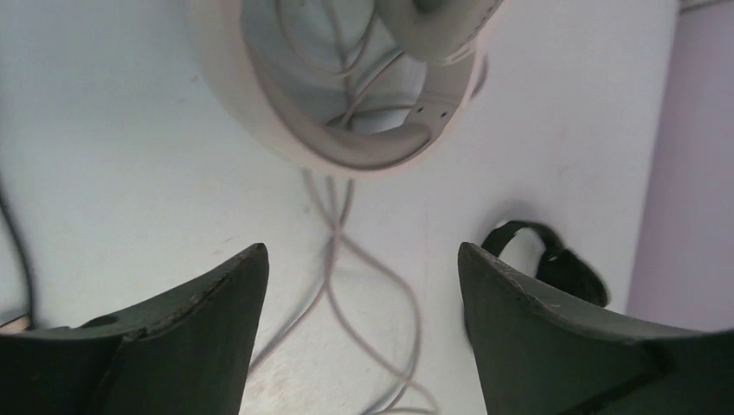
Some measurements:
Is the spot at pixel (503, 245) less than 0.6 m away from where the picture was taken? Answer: yep
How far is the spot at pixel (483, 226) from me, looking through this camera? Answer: The spot at pixel (483, 226) sits 0.363 m from the camera.
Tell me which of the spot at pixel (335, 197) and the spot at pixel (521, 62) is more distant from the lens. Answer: Of the pair the spot at pixel (335, 197) and the spot at pixel (521, 62), the one farther out is the spot at pixel (521, 62).
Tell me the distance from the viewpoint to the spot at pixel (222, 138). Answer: The range from the camera to the spot at pixel (222, 138) is 0.220 m.
